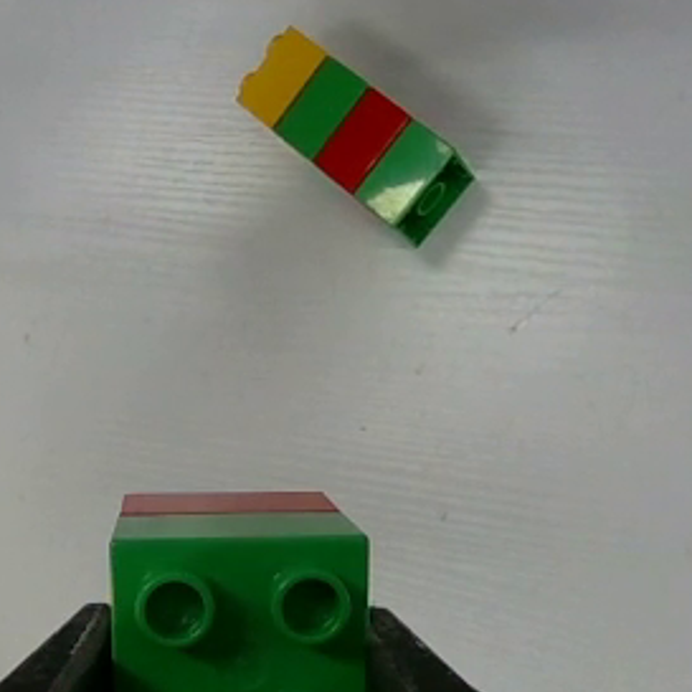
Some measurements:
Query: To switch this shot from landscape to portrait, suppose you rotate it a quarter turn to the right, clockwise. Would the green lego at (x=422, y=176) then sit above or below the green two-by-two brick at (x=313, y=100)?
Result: below
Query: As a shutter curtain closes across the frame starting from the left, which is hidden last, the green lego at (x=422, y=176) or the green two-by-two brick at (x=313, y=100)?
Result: the green lego
